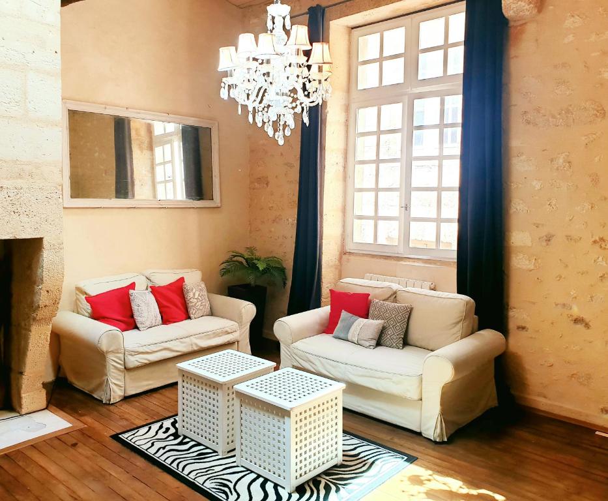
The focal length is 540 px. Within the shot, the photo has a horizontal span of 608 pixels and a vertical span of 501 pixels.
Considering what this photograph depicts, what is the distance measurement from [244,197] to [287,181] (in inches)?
24.1

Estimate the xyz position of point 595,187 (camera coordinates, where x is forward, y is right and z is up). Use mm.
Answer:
(3586, 1931, 416)

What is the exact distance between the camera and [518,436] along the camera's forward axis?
3.50m

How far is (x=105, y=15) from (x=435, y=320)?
145 inches

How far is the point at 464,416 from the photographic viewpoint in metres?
3.62

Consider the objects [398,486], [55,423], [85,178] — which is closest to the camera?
[398,486]

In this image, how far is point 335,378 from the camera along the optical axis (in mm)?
3855

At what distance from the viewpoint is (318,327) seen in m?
4.42

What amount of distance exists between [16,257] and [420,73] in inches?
138

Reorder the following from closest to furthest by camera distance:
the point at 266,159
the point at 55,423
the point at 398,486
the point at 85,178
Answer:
the point at 398,486 → the point at 55,423 → the point at 85,178 → the point at 266,159

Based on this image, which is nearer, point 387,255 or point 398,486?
point 398,486

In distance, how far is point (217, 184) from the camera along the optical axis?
5.51 meters

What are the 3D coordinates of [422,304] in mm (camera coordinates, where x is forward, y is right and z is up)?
(4066, 889, -408)

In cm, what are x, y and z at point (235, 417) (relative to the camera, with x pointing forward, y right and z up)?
(309, -39, -95)

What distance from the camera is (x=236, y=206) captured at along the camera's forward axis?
18.9 feet

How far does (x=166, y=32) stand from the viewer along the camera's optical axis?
5035mm

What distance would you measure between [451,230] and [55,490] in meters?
3.38

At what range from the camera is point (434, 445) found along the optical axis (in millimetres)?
3369

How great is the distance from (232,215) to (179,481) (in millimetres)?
3237

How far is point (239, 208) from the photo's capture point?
5801 millimetres

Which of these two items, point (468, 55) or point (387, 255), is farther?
point (387, 255)

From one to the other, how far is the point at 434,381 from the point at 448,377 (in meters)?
0.11

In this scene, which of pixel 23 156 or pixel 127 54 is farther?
pixel 127 54
